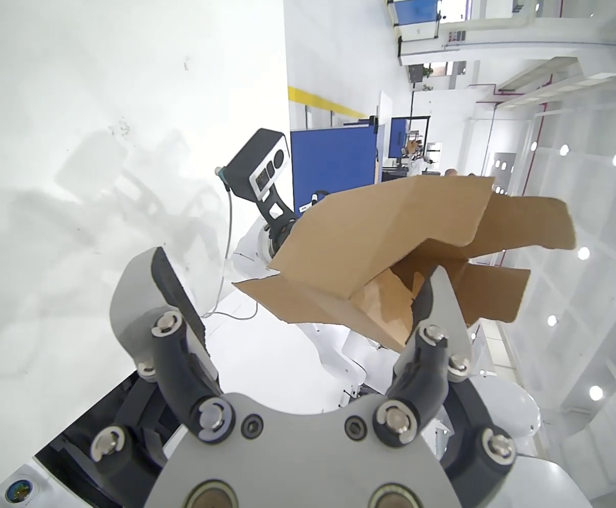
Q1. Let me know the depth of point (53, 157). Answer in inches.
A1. 7.9 inches

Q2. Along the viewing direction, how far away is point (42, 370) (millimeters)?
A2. 207 millimeters

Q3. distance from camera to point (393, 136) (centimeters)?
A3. 290.3 centimeters

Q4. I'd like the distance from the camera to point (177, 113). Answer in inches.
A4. 12.3 inches

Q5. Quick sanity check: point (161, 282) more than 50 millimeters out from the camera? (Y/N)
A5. Y

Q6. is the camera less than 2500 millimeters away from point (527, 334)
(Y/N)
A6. N

